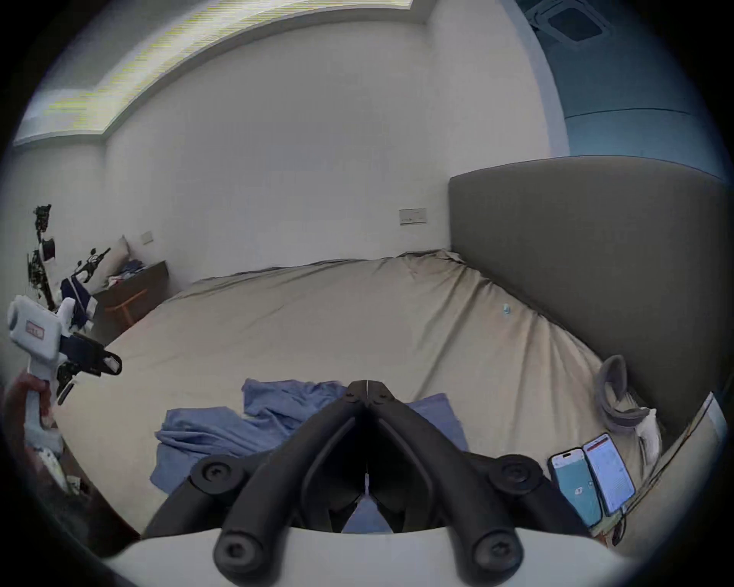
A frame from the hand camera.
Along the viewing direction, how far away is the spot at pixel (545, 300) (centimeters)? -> About 54.8 cm
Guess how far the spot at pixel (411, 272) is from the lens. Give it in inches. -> About 42.2 in
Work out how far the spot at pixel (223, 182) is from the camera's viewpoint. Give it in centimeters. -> About 114.5 cm
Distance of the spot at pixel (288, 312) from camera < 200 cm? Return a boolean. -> True
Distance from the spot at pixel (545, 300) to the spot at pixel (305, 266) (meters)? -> About 1.285 m
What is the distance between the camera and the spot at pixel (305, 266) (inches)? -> About 53.8 in
